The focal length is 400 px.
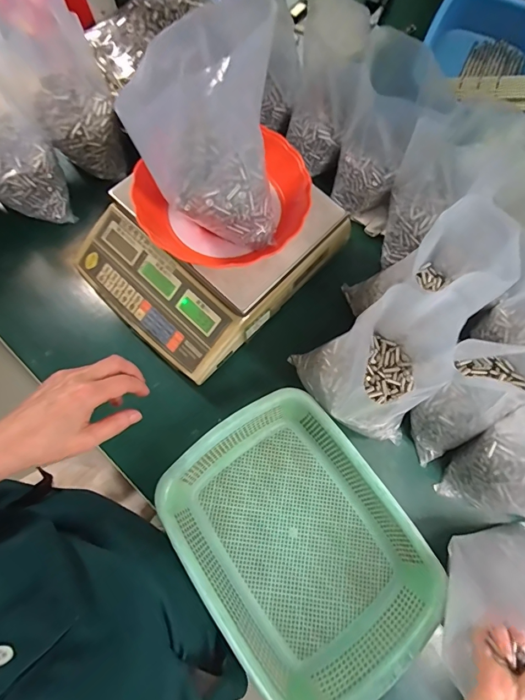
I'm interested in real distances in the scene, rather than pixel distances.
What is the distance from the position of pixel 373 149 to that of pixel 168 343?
38.8 centimetres

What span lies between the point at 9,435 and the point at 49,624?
0.16 m

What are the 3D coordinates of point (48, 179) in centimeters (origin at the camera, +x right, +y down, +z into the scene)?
(-31.1, -24.9, 58.8)

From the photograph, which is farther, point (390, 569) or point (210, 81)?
point (390, 569)

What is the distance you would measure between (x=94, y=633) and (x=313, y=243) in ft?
1.44

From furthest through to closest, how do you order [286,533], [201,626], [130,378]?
1. [286,533]
2. [201,626]
3. [130,378]

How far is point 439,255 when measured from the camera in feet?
1.78

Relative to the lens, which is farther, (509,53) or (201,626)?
(509,53)

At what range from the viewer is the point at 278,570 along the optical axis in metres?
0.51

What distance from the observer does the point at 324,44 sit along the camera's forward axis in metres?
0.54

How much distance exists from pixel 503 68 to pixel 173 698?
3.326ft

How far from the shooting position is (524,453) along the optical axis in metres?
0.45

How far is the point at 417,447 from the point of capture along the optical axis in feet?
1.78

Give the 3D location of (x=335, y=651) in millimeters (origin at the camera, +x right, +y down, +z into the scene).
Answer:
(83, 337, 464)

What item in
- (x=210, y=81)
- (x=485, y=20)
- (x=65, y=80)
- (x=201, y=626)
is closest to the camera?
(x=210, y=81)

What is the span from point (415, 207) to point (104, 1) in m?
0.54

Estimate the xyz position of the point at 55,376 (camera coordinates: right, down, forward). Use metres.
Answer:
(-0.176, 0.021, 0.351)

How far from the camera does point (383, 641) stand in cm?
43.7

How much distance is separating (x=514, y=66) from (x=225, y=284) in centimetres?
72.8

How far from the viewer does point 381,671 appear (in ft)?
1.34

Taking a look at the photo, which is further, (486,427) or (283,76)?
(283,76)

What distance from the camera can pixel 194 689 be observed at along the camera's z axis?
33.8 cm

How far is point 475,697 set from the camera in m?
0.33
